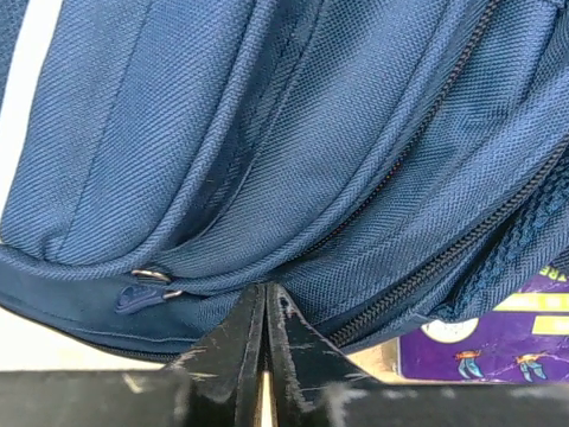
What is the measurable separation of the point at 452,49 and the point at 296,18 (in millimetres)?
43

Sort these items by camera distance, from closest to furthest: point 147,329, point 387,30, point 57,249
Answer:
point 387,30 → point 57,249 → point 147,329

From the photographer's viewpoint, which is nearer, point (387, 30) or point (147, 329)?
point (387, 30)

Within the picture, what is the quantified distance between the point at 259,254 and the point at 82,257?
0.183 ft

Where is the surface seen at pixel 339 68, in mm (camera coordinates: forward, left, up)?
(129, -15, 39)

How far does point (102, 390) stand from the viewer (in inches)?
1.31

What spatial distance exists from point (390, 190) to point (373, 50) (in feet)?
0.13

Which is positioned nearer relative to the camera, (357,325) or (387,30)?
(387,30)

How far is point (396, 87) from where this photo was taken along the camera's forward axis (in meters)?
0.13

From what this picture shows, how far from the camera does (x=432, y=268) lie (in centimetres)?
14.4

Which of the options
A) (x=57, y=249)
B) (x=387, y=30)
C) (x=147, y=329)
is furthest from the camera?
(x=147, y=329)

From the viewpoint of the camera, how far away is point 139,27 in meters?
0.13

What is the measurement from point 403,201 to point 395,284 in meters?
0.03

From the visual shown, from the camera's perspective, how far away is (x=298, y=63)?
0.13m

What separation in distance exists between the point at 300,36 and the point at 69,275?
100 millimetres

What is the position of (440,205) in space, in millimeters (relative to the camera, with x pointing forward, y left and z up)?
(135, -44, 2)

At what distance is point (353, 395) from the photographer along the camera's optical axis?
37 millimetres

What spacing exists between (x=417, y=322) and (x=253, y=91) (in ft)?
0.29

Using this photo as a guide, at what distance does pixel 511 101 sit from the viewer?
12.9 centimetres

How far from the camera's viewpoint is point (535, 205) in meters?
0.14

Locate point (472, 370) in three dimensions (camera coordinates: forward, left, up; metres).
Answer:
(0.188, -0.076, -0.064)

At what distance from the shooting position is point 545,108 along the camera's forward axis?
0.407 ft
